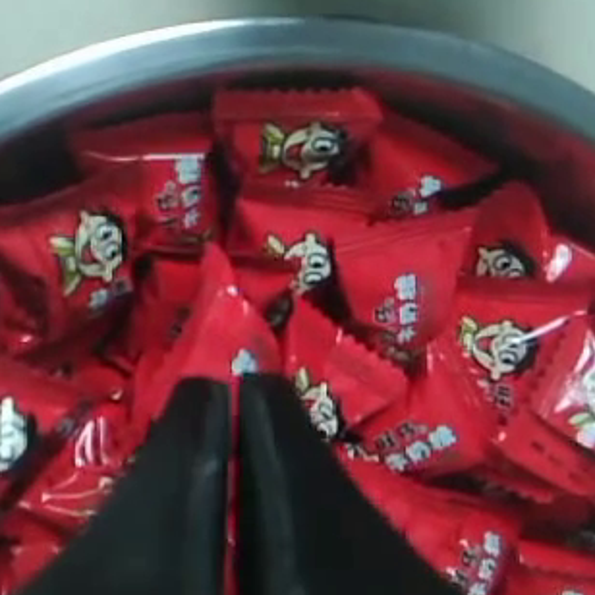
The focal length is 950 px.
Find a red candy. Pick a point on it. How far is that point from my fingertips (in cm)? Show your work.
Where the fingertips would meet: at (236, 441), depth: about 12.0 cm
Red candy: at (288, 138), depth: about 16.7 cm
Forward = object depth - fingertip depth = 16.7 - 12.0 = 4.7 cm
Right of the fingertips: about 0.9 cm
Down from the fingertips: about -4.1 cm
Total distance = sqrt(forward^2 + right^2 + down^2) = sqrt(4.7^2 + 0.9^2 + (-4.1)^2) = 6.3 cm
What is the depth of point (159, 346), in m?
0.171
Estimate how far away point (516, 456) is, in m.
0.182
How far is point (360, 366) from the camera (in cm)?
17.9
